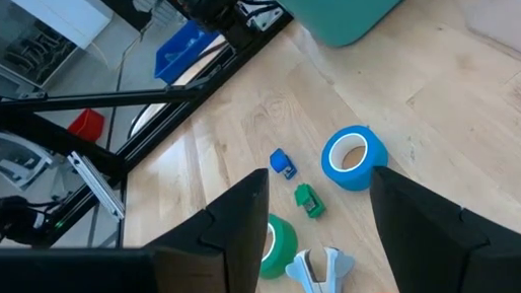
Is the blue tape roll at (354, 136) horizontally offset to the right of the gripper?
A) Yes
B) No

A

Hey, how would you shift the blue tape roll at (354, 136) so it ends up where the green tape roll at (280, 257) is? Use the camera's left/right, up/down and forward/back.
A) 2.9 inches to the left, 4.5 inches up, 0.8 inches back
B) 2.9 inches to the right, 4.5 inches up, 0.8 inches back
C) 2.9 inches to the left, 4.5 inches down, 0.8 inches back
D) 2.9 inches to the right, 4.5 inches down, 0.8 inches back

C

